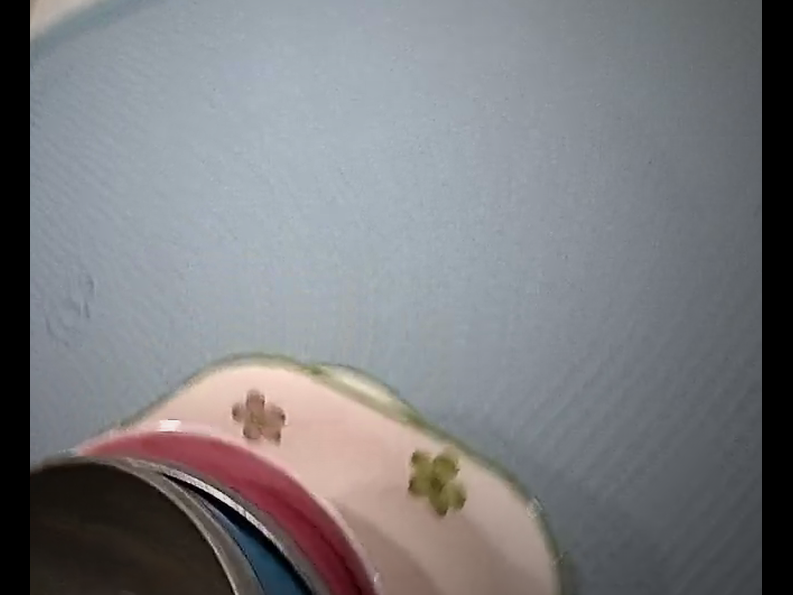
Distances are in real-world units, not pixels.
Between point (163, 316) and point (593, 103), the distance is 192 mm.
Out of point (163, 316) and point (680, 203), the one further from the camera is point (163, 316).
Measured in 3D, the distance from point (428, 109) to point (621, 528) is 172 mm.
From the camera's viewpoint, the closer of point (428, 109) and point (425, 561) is point (425, 561).
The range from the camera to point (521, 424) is 213 mm.
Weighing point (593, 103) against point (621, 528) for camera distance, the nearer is point (621, 528).
